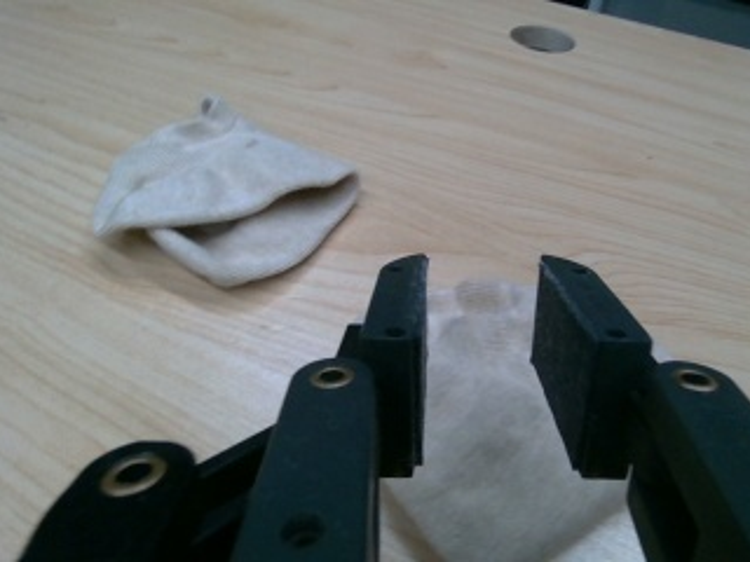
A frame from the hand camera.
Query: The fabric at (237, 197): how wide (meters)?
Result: Best guess: 0.089 meters.
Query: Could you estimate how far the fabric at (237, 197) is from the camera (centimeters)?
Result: Approximately 19.6 centimeters.
